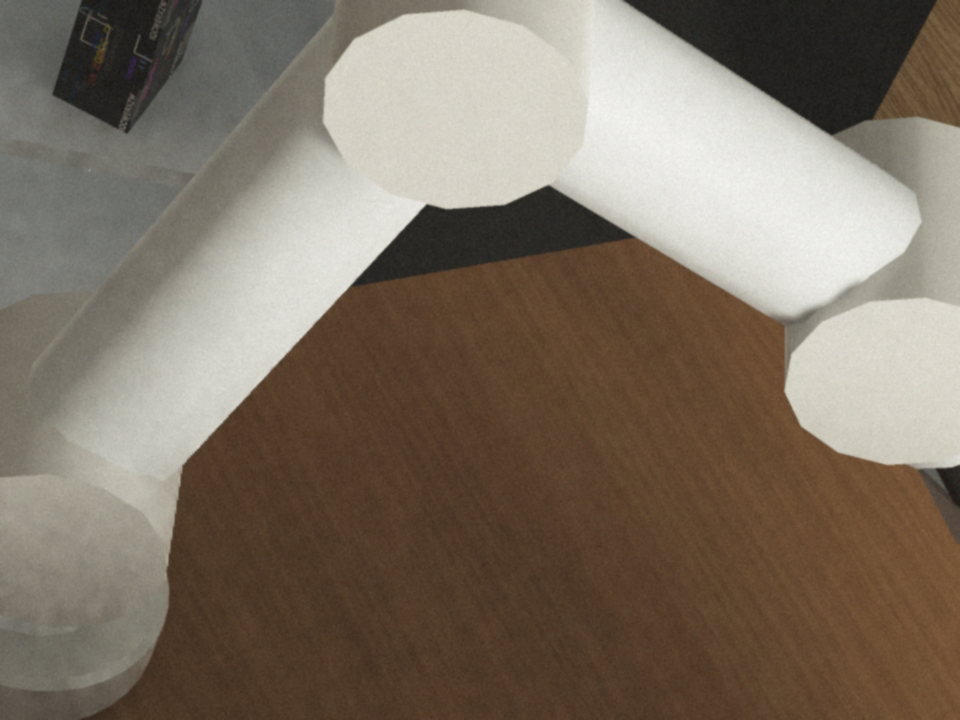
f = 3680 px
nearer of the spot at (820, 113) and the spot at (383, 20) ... The spot at (383, 20)
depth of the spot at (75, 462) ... 1.59 m
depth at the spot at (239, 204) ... 1.50 m
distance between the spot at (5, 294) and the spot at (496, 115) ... 1.48 m
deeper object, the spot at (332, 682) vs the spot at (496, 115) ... The spot at (332, 682)
